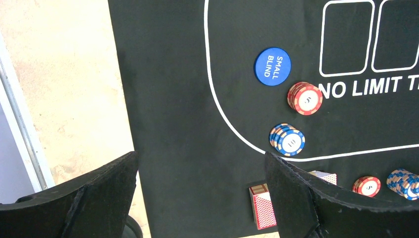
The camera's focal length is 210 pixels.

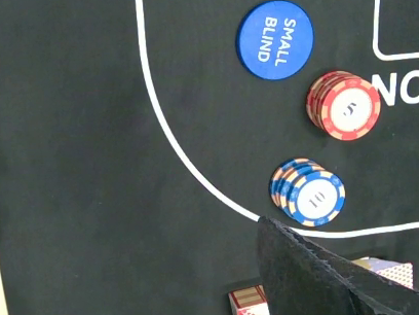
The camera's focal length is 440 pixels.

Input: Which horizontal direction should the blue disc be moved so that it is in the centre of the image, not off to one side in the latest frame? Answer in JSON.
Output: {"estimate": "left"}
